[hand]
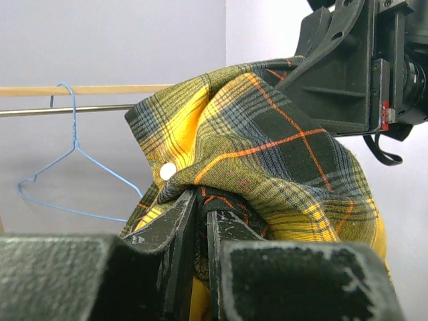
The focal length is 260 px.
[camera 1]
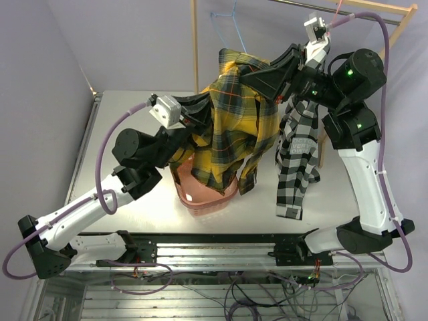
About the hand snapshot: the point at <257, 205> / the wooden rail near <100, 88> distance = 0.410 m
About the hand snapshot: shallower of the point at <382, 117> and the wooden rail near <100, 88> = the point at <382, 117>
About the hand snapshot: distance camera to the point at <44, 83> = 0.572 m
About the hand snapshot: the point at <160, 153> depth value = 0.184 m
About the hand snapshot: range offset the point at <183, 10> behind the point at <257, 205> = 0.668 m
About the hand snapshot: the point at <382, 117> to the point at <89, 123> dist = 0.606 m
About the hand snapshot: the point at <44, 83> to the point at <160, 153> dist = 0.539 m
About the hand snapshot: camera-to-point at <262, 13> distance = 0.785 m
